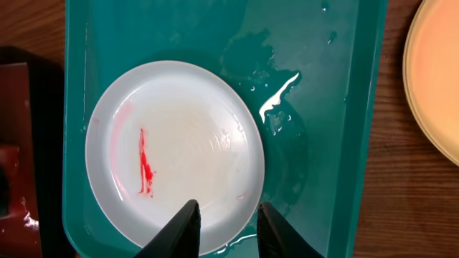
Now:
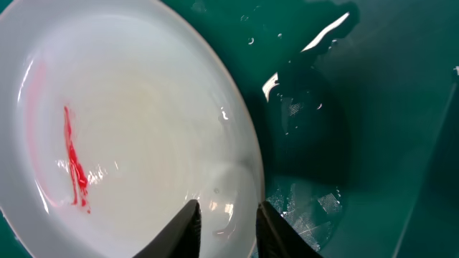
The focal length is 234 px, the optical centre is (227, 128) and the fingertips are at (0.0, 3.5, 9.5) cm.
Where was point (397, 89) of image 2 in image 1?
[324, 108]
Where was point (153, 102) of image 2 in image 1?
[199, 122]
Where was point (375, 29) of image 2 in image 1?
[310, 81]
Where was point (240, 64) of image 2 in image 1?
[247, 99]
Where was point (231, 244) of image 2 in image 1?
[246, 203]
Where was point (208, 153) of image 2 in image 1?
[231, 149]
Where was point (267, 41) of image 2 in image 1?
[260, 88]
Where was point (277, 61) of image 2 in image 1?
[266, 97]
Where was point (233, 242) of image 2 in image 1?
[247, 202]
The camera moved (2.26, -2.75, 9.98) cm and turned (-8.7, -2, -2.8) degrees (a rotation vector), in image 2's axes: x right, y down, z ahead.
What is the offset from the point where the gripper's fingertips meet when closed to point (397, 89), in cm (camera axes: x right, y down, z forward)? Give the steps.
Same point in image 1: (324, 108)
Lens distortion: small
Without the rotation = (324, 108) rotated by (8.7, 2, 2.8) degrees = (338, 76)
Disparity in x = 338 - 397 = -59 px
Pixels from centre = 338 - 227 = 111 px
Depth = (focal length · move right - pixels from centre · move ahead) / disparity = (234 · 2.26 - 111 · 9.98) / (-59) = (528.84 - 1107.78) / (-59) = -578.94 / (-59) = 9.8 cm
Right of the camera = (x - centre x) · depth / focal length = (397 - 227) · 9.8 / 234 = 7.1 cm
Down from the camera = (y - centre y) · depth / focal length = (89 - 128) · 9.8 / 234 = -1.6 cm
From the fingertips = (right, down, depth) - fingertips = (7.1, -1.6, 9.8) - (0.0, 3.5, 9.5) = (7.1, -5.1, 0.3) cm
Between the fingers? no
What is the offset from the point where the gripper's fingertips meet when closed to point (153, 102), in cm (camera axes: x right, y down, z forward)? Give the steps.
Same point in image 1: (199, 122)
Lens distortion: small
Without the rotation = (199, 122) rotated by (8.7, 2, 2.8) degrees = (208, 85)
Disparity in x = 208 - 153 = 55 px
Pixels from centre = 208 - 227 = -19 px
Depth = (focal length · move right - pixels from centre · move ahead) / disparity = (234 · 2.26 - (-19) · 9.98) / 55 = (528.84 - (-189.62)) / 55 = 718.46 / 55 = 13.1 cm
Right of the camera = (x - centre x) · depth / focal length = (153 - 227) · 13.1 / 234 = -4.1 cm
Down from the camera = (y - centre y) · depth / focal length = (102 - 128) · 13.1 / 234 = -1.5 cm
From the fingertips = (right, down, depth) - fingertips = (-4.1, -1.5, 13.1) - (0.0, 3.5, 9.5) = (-4.1, -5.0, 3.6) cm
Between the fingers? no
